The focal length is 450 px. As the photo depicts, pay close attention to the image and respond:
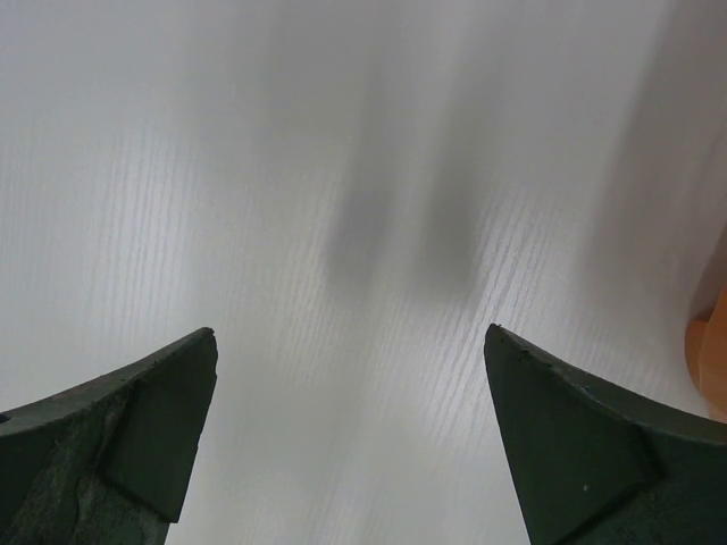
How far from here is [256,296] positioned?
238mm

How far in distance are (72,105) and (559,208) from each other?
0.251 metres

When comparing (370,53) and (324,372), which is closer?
(370,53)

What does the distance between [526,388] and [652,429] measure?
0.148 feet

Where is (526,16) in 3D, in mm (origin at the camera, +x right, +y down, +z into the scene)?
(72, -115, 194)

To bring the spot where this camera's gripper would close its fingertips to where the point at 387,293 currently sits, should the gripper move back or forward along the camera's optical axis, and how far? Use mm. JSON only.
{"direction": "forward", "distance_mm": 81}

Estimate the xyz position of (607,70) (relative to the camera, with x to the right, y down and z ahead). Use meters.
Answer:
(0.108, -0.091, 0.195)

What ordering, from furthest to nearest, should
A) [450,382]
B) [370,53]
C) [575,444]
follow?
1. [450,382]
2. [370,53]
3. [575,444]

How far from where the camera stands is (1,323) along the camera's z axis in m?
0.262

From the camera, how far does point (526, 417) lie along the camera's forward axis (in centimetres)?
11.4

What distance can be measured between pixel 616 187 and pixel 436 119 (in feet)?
0.293

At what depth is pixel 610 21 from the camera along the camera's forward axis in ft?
0.625

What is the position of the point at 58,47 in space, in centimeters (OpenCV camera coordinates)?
(-15.4, -11.6, 22.2)

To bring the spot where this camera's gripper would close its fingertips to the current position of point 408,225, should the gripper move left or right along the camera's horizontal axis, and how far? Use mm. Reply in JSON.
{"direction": "right", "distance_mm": 26}

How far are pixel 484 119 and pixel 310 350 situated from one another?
0.478 ft

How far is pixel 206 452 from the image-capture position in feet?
0.868

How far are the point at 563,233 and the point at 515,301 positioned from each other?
0.040 metres

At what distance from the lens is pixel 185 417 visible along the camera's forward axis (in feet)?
0.390

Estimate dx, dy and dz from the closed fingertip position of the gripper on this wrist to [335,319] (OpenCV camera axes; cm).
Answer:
(-1.1, 0.3, 8.7)

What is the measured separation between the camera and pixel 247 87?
0.215m

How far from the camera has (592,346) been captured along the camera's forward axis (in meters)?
0.223

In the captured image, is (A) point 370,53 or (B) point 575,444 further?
(A) point 370,53

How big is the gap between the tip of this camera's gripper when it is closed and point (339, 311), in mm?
86

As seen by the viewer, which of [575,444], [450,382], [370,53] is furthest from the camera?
[450,382]

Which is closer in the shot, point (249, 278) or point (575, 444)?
point (575, 444)

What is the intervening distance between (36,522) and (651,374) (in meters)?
0.250

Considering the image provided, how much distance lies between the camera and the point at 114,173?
233mm
